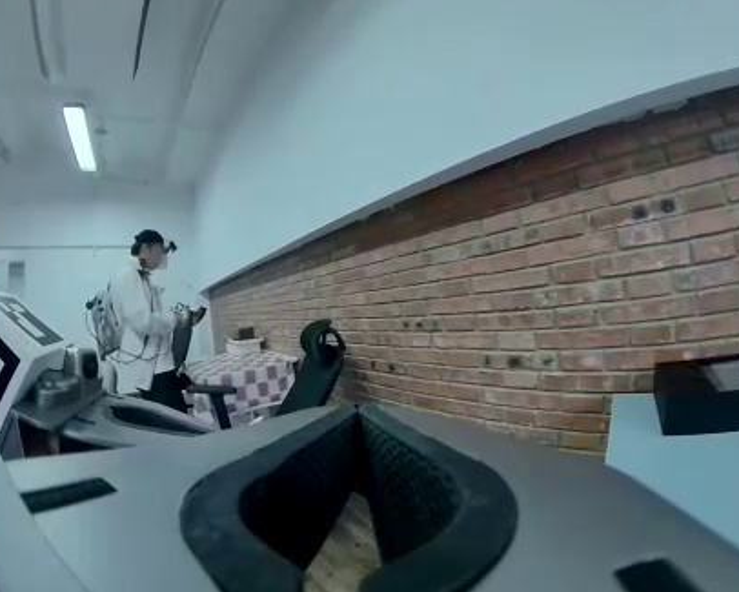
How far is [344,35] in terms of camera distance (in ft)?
3.127

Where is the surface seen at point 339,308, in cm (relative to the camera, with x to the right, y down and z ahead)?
(-15.1, 6.5, 137.6)

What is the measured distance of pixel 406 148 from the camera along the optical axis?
817 mm

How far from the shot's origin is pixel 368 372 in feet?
4.106

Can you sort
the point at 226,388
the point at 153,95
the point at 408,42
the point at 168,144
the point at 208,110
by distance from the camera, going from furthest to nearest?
1. the point at 168,144
2. the point at 208,110
3. the point at 153,95
4. the point at 226,388
5. the point at 408,42

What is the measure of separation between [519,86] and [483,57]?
15.8 centimetres

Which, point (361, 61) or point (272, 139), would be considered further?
point (272, 139)

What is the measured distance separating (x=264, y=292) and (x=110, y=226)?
3.121 meters

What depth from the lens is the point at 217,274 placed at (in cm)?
267.7

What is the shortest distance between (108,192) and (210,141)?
6.450ft

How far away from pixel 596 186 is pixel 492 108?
0.339 m

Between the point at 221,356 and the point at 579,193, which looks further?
the point at 221,356

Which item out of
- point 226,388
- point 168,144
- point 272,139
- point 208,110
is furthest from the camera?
point 168,144

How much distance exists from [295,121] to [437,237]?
106.3 cm

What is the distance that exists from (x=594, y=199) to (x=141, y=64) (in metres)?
3.083

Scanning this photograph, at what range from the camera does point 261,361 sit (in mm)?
1691

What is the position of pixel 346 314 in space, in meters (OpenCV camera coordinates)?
(-0.110, 0.090, 1.332)

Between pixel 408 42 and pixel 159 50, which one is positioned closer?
pixel 408 42

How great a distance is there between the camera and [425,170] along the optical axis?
779 mm

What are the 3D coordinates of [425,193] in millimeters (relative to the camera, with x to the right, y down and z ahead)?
(204, -367, 941)

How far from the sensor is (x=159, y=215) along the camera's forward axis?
336.5 cm

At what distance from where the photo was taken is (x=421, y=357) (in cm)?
102.7

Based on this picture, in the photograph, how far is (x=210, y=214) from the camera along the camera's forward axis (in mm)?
2800
